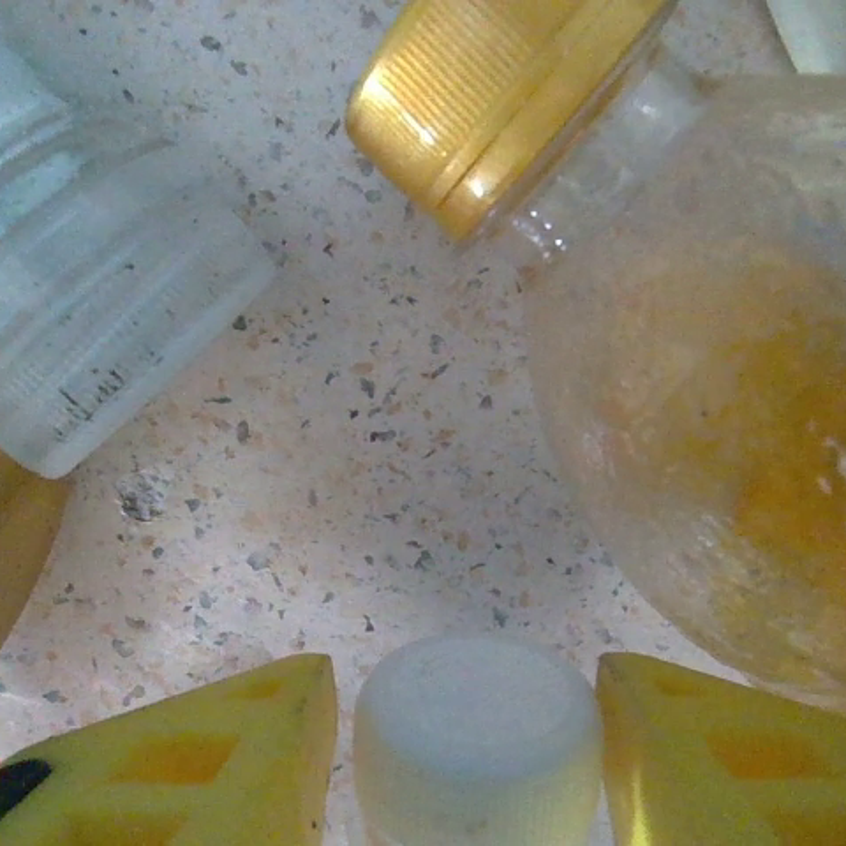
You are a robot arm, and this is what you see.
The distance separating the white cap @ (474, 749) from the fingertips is 1.5 centimeters.
